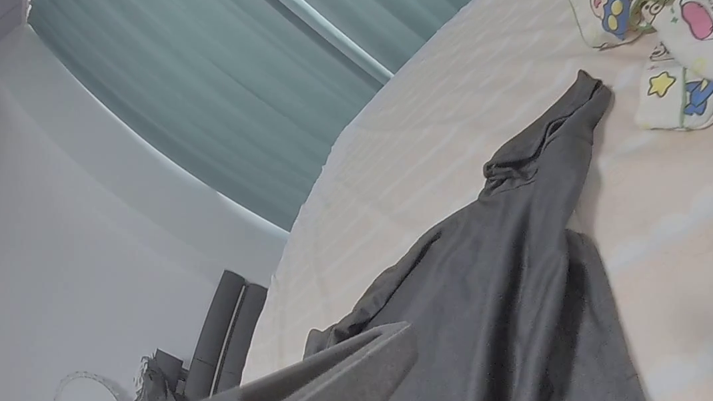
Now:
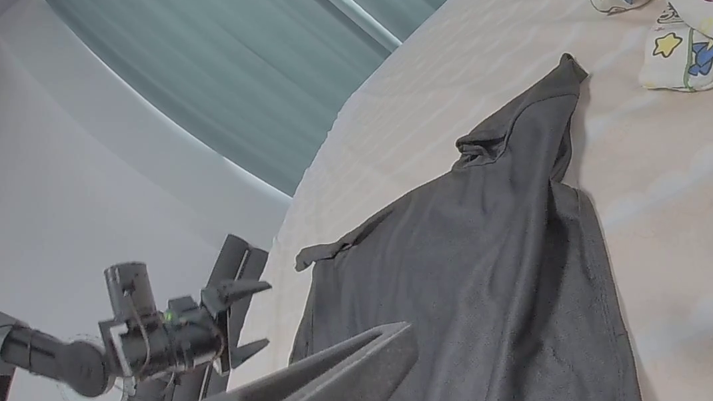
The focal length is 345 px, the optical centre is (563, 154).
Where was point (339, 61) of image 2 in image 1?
[331, 95]
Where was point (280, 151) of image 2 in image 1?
[275, 186]
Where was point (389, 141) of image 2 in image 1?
[386, 178]
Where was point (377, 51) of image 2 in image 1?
[369, 84]
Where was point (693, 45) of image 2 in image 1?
[687, 84]
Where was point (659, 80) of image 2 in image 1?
[655, 120]
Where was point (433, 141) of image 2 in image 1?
[431, 181]
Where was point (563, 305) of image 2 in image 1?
[574, 349]
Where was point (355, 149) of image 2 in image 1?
[352, 186]
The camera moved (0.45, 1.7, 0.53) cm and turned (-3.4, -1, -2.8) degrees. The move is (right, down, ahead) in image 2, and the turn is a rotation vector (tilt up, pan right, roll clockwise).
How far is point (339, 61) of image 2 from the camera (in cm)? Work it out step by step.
In image 1: (331, 95)
Lens distortion: too large to triangulate
Depth by eye ~ 153.8 cm
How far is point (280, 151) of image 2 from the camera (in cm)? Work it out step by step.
In image 1: (275, 186)
Lens distortion: too large to triangulate
Depth by eye ~ 185.6 cm
